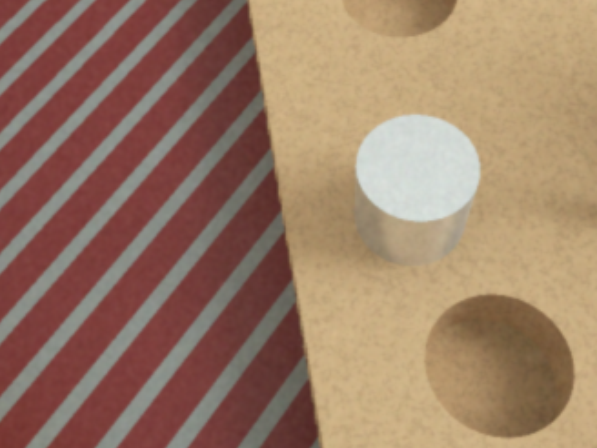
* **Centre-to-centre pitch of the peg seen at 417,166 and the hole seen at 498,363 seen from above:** 0.051 m
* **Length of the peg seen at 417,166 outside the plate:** 0.030 m
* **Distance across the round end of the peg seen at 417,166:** 0.033 m
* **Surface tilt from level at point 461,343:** 0°
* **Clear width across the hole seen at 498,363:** 0.040 m
